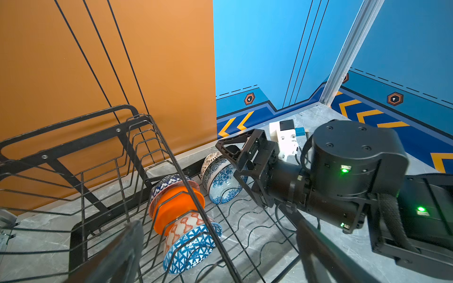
If a marble started at the dish rack at <88, 220> and rolled straight toward the right edge of the photo, would it cross the photo's centre line?

Yes

If the camera pans steadily, which direction, left or right, keeps the dish rack at <88, 220> in view the longest?

Left

